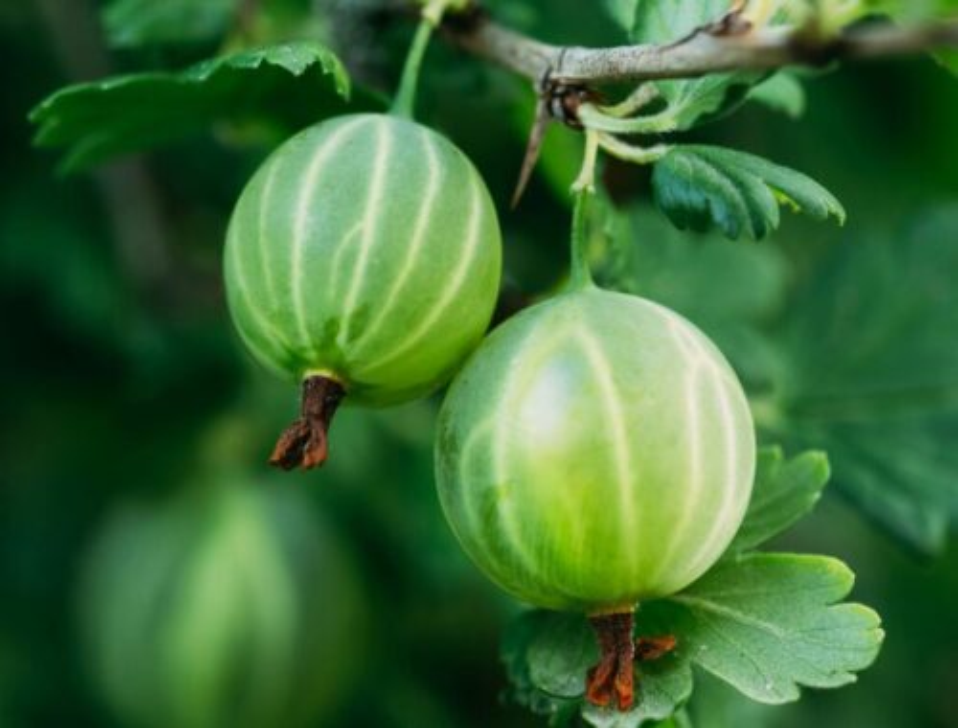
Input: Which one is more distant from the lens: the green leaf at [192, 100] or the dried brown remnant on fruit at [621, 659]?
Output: green leaf
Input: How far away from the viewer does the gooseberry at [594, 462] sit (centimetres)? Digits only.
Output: 13.2
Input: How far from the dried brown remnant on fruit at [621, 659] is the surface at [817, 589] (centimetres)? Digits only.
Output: 1.5
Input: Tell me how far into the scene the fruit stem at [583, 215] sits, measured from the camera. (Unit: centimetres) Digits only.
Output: 14.7
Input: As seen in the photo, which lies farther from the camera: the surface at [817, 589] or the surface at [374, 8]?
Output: surface at [374, 8]
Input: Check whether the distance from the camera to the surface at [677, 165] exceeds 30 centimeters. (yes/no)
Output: No.
